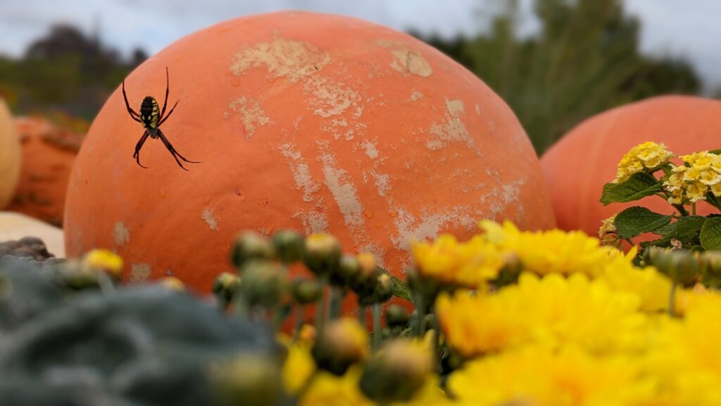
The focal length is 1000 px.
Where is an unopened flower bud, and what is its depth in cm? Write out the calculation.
Location: (396, 371)
Endpoints: (365, 394), (427, 349)
Apparent size = sqrt((427 - 365)^2 + (394 - 349)^2) = 77 px
Actual size ≈ 2.0 cm
Distance from the camera = focal length * actual size / apparent size = 1000 * 2.0 / 77 = 26.0 cm
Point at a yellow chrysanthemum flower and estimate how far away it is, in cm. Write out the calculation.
Location: (543, 316)
Endpoints: (439, 318), (644, 315)
Apparent size = sqrt((644 - 439)^2 + (318 - 315)^2) = 205 px
Actual size ≈ 5.9 cm
Distance from the camera = focal length * actual size / apparent size = 1000 * 5.9 / 205 = 28.8 cm
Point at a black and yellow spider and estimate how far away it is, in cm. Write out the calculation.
Location: (153, 122)
Endpoints: (124, 80), (185, 170)
Apparent size = sqrt((185 - 124)^2 + (170 - 80)^2) = 109 px
Actual size ≈ 6.1 cm
Distance from the camera = focal length * actual size / apparent size = 1000 * 6.1 / 109 = 56.0 cm
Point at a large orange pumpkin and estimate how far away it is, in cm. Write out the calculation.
Location: (299, 149)
Endpoints: (76, 167), (522, 131)
Apparent size = sqrt((522 - 76)^2 + (167 - 131)^2) = 447 px
Actual size ≈ 25.5 cm
Distance from the camera = focal length * actual size / apparent size = 1000 * 25.5 / 447 = 57.0 cm
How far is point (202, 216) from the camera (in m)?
0.554
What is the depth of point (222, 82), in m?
0.578
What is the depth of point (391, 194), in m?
0.554
